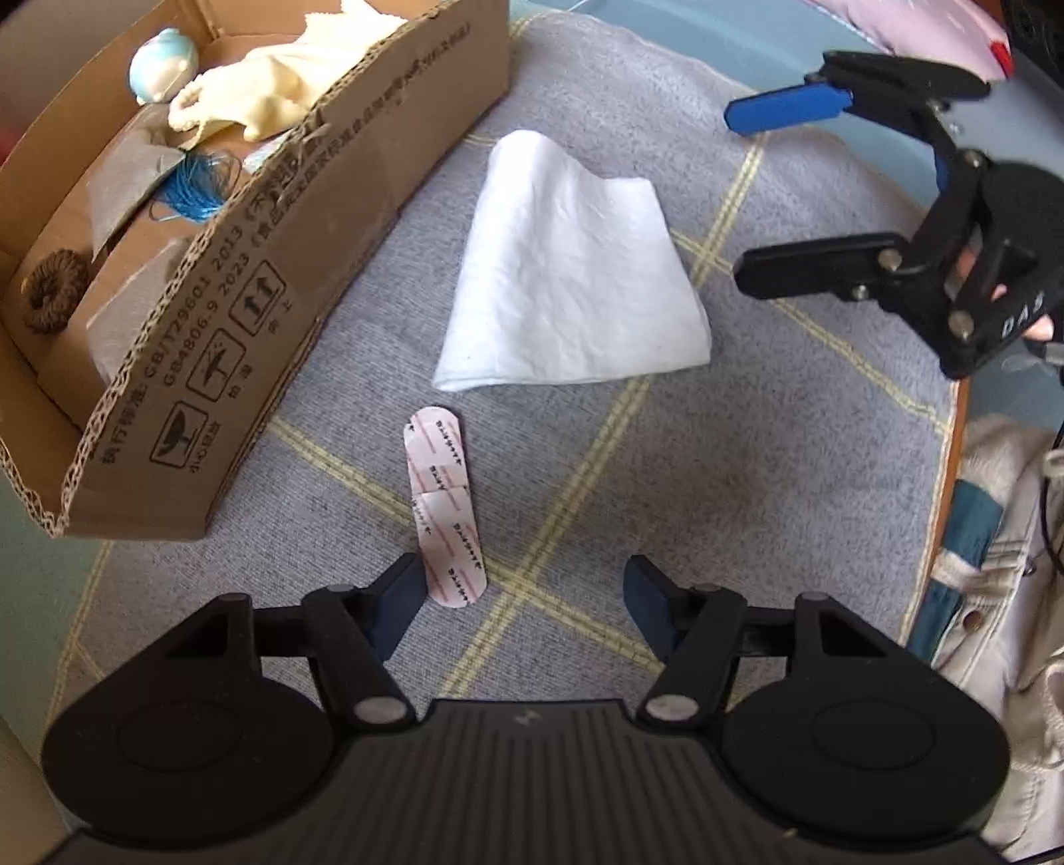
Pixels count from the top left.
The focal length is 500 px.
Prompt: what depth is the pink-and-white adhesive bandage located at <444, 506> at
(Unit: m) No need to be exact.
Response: Roughly 0.17 m

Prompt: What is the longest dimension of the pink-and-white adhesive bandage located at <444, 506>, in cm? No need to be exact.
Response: Roughly 7 cm

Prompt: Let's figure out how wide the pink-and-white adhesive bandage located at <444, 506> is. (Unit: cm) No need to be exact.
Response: Roughly 2 cm

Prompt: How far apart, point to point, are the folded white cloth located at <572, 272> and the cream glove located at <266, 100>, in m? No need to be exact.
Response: Roughly 0.16 m

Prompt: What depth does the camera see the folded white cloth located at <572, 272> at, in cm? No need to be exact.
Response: Roughly 17 cm

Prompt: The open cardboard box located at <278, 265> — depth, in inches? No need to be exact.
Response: Roughly 5 in

